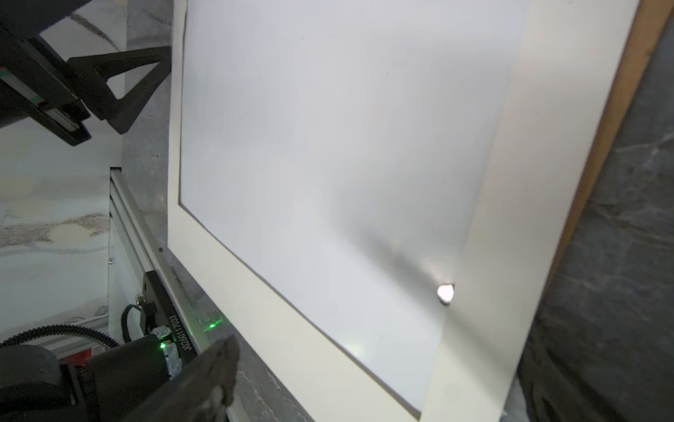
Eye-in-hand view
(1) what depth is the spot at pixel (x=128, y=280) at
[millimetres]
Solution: 466 mm.
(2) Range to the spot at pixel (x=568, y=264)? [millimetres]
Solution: 79 mm.
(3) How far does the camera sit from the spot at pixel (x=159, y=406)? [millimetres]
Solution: 73 mm.
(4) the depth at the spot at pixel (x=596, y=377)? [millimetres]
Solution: 78 mm.
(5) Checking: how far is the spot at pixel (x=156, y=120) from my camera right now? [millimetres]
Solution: 340 mm.
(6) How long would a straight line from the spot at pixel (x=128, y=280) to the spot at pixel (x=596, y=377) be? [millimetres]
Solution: 532 mm.
